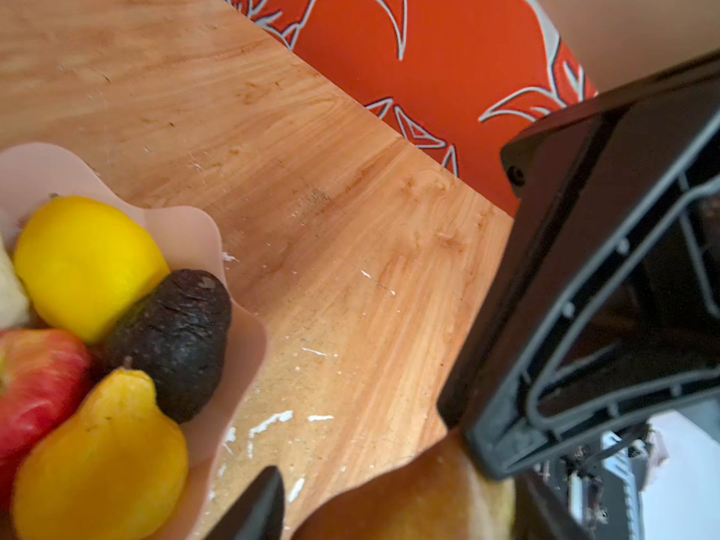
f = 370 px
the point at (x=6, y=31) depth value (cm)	38.9
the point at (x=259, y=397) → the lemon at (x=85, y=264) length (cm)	13.1
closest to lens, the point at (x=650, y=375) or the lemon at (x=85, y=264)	point at (x=650, y=375)
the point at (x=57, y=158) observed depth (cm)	25.0
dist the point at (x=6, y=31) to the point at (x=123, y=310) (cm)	36.0
